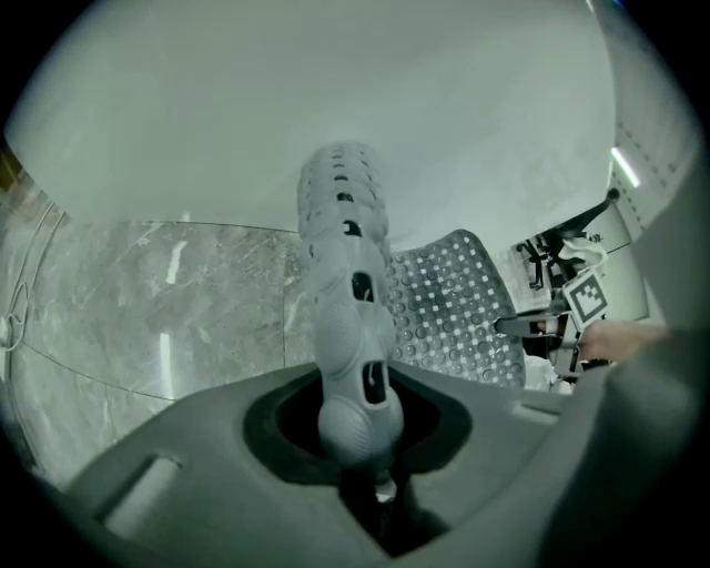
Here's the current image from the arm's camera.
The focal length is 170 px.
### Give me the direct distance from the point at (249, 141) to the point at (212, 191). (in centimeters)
12.0 cm

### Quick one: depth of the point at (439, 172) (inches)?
8.8 in

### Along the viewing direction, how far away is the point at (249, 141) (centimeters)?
15.3 cm

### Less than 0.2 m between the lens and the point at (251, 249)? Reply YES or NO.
NO

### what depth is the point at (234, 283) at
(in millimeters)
275 mm

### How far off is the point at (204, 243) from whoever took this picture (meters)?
0.264 m

